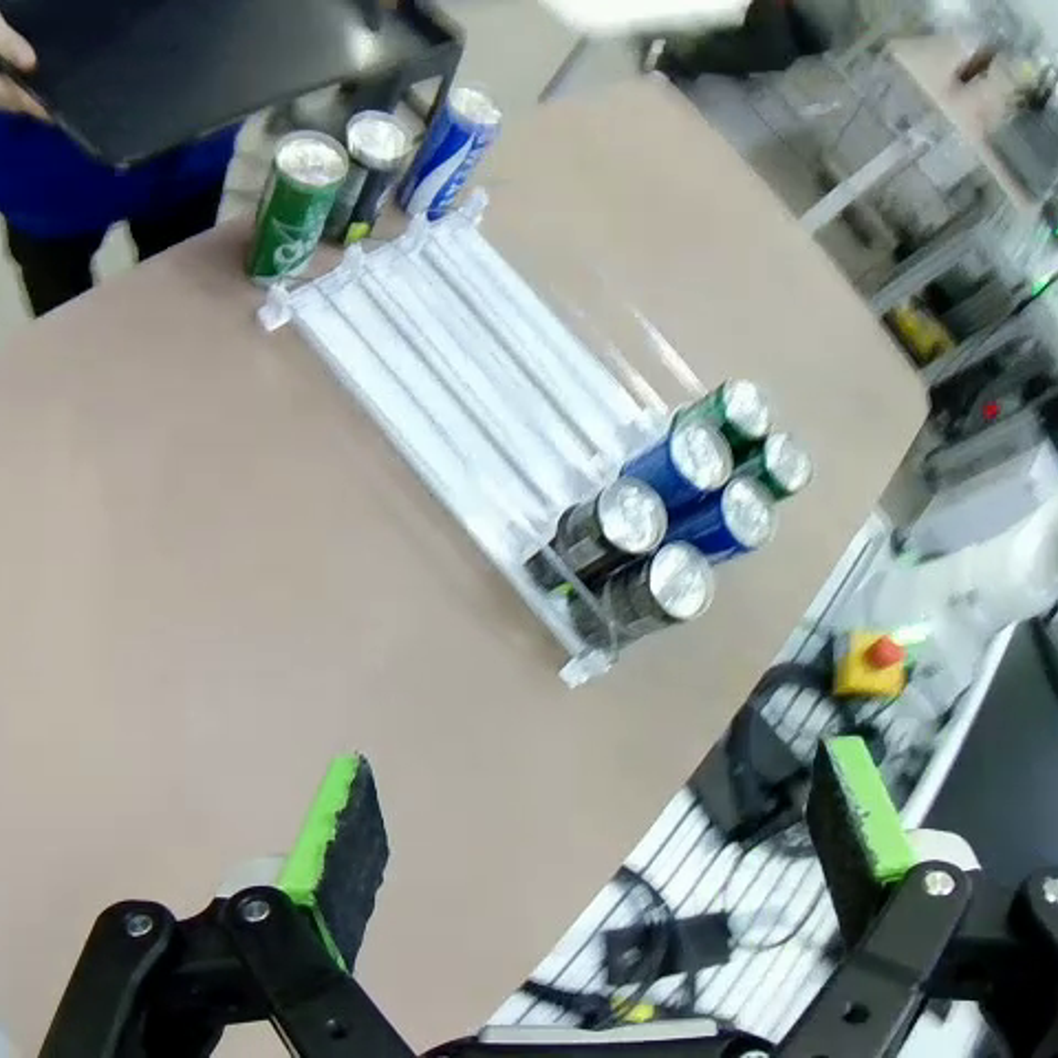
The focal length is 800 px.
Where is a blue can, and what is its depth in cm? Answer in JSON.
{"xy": [686, 468], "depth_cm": 53.7}
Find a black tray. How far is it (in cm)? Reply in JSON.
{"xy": [137, 78], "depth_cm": 44.8}
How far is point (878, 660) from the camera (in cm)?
86.1
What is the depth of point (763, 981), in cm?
75.8
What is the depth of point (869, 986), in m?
0.074
